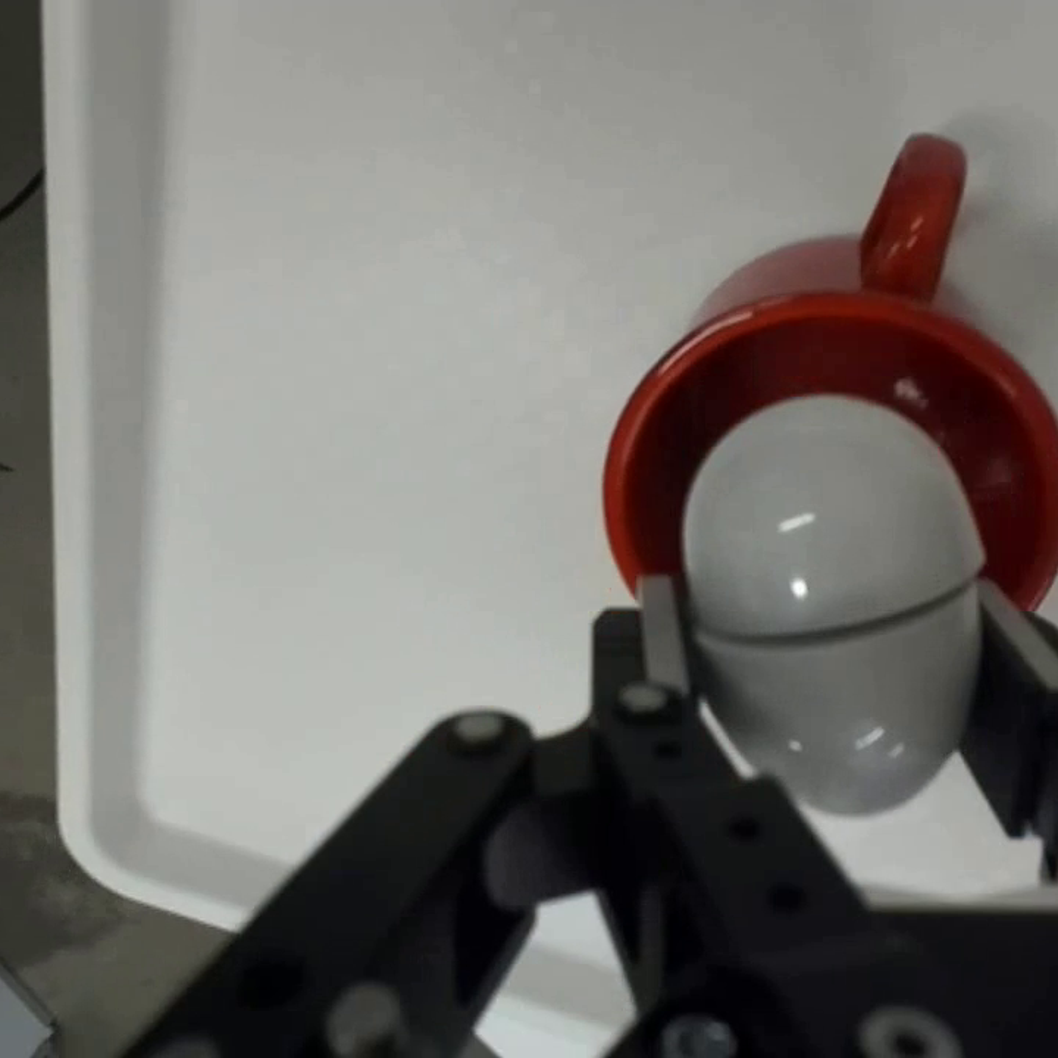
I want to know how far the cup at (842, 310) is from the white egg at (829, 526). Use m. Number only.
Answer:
0.068
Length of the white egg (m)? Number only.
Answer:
0.062
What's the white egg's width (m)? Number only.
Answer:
0.041
